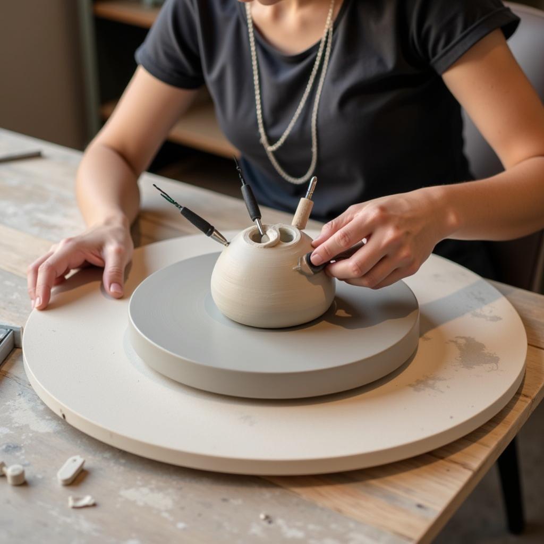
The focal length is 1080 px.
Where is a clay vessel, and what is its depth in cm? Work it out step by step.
Pixel: (270, 280)
Opposite edges: (215, 265), (333, 297)
Size in pixels = √((333 - 215)² + (297 - 265)²) = 122 px
Physical size ≈ 15.6 cm
Distance from the camera = focal length × physical size / size in pixels = 1080 × 15.6 / 122 = 138.1 cm
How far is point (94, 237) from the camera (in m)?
1.637
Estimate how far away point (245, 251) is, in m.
1.381
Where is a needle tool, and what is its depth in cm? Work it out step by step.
Pixel: (250, 201)
Opposite edges: (234, 156), (263, 235)
Size in pixels = √((263 - 234)² + (235 - 156)²) = 84 px
Physical size ≈ 11.4 cm
Distance from the camera = focal length × physical size / size in pixels = 1080 × 11.4 / 84 = 146.6 cm
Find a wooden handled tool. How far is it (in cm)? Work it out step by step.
Pixel: (304, 207)
Opposite edges: (297, 228), (315, 176)
Size in pixels = √((315 - 297)² + (228 - 176)²) = 55 px
Physical size ≈ 7.4 cm
Distance from the camera = focal length × physical size / size in pixels = 1080 × 7.4 / 55 = 145.3 cm
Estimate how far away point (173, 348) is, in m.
1.344
